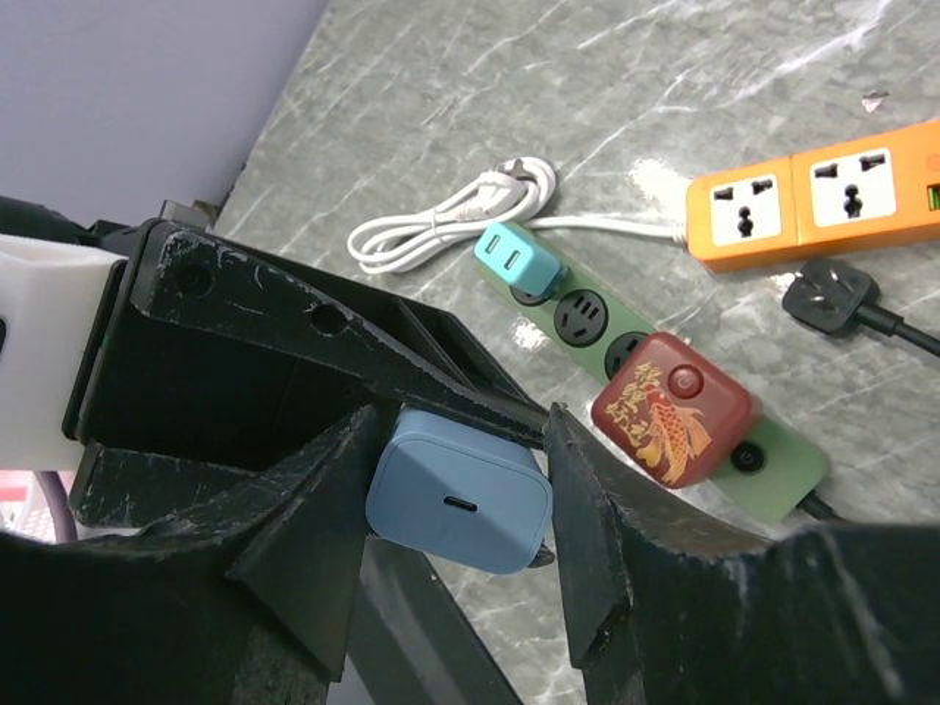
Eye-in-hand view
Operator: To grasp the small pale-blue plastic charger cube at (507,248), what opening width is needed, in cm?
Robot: 2.9
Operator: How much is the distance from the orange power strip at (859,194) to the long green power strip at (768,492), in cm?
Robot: 15.5
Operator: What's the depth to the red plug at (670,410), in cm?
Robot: 26.0
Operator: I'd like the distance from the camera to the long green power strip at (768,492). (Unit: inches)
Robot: 11.5
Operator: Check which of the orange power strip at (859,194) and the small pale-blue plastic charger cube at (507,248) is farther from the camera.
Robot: small pale-blue plastic charger cube
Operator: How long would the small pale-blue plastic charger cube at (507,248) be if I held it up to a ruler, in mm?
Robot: 57
